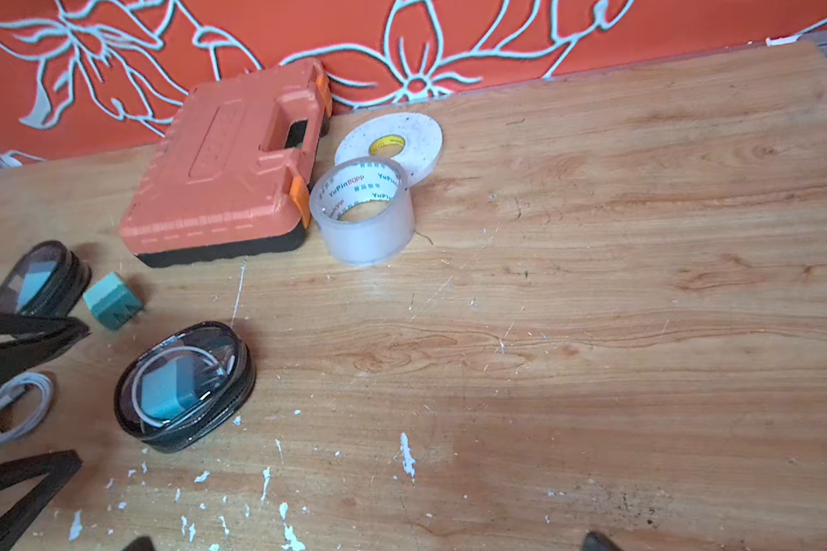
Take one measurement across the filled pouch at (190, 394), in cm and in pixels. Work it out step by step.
Real size ≈ 8.4 cm
Opposite edges: (153, 347), (216, 428)
Size in pixels = √((216 - 153)² + (428 - 347)²) = 103 px
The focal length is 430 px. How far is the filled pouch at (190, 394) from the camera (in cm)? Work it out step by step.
Depth = focal length · real size / size in pixels = 430 · 8.4 / 103 = 35.1 cm
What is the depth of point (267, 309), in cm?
39.9
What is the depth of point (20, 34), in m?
0.58
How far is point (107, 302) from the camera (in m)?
0.42
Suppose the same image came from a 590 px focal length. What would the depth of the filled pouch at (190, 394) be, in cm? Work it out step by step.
Depth = focal length · real size / size in pixels = 590 · 8.4 / 103 = 48.1 cm
